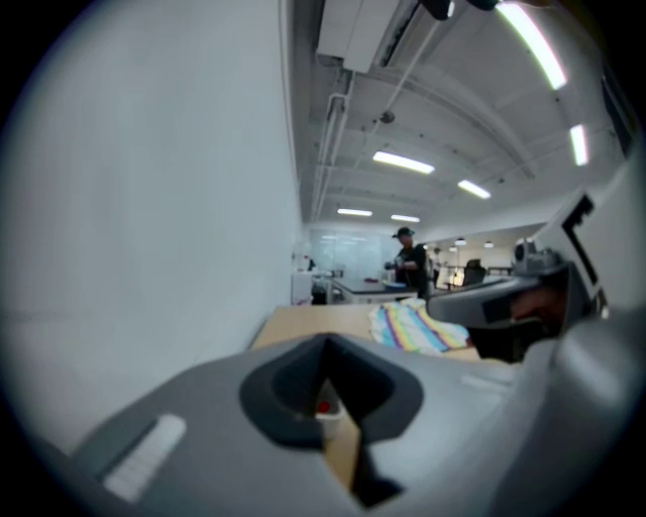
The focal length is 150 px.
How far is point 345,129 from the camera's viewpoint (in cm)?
223.9

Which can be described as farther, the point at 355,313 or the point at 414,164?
the point at 414,164

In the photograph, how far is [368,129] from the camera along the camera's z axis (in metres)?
2.214

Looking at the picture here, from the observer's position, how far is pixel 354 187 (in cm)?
441.9

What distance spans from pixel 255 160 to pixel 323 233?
467.4 centimetres

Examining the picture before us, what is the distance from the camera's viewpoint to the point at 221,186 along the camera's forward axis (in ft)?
1.051

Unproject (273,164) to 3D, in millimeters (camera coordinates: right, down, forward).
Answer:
(-293, -554, 784)

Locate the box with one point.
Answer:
[330, 425]

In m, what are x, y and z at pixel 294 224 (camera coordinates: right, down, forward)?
(-0.446, -0.525, 2.291)

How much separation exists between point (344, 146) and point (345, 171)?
0.886m

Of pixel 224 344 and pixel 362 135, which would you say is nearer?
pixel 224 344

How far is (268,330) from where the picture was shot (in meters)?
0.527

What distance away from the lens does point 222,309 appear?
34.9 centimetres

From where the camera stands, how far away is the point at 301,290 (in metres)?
2.049

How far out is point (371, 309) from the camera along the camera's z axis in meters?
0.793

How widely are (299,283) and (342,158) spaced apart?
3.054 metres

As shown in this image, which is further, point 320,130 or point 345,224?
point 345,224

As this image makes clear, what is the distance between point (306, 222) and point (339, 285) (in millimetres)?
3790
